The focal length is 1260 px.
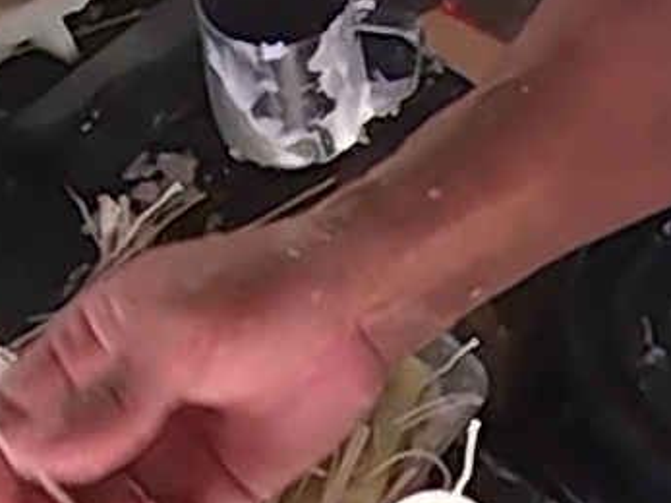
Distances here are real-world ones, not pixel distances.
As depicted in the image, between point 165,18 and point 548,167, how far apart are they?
0.414 m

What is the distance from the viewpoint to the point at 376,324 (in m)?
0.409

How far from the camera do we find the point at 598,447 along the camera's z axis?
3.619 feet

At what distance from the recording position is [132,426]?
36.5cm

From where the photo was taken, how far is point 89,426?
0.360 metres

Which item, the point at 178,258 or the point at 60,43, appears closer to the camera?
the point at 178,258

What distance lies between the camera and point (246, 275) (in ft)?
1.243

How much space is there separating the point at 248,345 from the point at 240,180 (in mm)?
358

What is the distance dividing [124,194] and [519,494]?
26.9 centimetres

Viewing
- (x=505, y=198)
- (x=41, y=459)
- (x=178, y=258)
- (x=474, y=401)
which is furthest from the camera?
(x=474, y=401)

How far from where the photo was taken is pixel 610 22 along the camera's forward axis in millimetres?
458

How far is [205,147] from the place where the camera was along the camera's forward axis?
729 millimetres

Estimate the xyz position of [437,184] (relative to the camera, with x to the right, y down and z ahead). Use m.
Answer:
(0.035, -0.023, 0.426)

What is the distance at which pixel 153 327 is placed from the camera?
0.369 meters

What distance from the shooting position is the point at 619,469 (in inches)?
42.56

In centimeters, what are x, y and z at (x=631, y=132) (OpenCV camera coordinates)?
(10.7, -4.3, 45.1)

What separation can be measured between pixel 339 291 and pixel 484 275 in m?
0.067

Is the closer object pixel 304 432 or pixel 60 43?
pixel 304 432

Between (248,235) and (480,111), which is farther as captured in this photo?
(480,111)

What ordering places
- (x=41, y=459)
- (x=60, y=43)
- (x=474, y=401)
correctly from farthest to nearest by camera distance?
(x=60, y=43), (x=474, y=401), (x=41, y=459)

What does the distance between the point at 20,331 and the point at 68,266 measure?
51 mm

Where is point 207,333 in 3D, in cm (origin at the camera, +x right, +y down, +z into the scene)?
(-3.7, 2.4, 36.8)

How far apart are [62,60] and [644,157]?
0.438m
